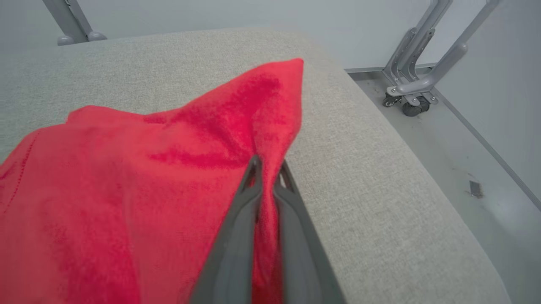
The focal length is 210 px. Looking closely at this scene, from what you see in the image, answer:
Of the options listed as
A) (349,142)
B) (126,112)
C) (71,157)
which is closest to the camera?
(71,157)

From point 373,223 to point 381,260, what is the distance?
0.085 feet

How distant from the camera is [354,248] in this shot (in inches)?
5.69

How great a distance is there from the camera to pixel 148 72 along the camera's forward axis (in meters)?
0.227

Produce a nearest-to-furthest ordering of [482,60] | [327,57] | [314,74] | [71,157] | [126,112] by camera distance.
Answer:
[71,157] → [126,112] → [314,74] → [327,57] → [482,60]

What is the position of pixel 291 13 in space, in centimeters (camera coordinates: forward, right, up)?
(58.1, 6.2, 38.7)

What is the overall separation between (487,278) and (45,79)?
43.8 centimetres

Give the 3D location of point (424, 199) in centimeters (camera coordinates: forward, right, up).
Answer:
(17.2, 13.3, -4.3)

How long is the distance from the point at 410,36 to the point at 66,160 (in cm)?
94.5

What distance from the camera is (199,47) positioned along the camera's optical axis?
0.269 metres

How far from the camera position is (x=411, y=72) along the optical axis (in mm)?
752

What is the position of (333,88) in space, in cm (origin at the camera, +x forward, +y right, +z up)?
(24.7, 7.7, 7.3)

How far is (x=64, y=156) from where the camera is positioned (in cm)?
13.2

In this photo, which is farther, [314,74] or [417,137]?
[417,137]

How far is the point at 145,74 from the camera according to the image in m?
0.223

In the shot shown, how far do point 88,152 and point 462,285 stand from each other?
0.272 meters

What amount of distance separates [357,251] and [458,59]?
75.8 centimetres

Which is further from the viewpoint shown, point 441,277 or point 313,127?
point 313,127

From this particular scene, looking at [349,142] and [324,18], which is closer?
[349,142]

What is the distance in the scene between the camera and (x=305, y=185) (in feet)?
0.554

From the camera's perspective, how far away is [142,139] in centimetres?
14.1

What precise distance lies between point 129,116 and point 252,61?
0.155 m

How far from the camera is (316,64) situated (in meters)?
0.273
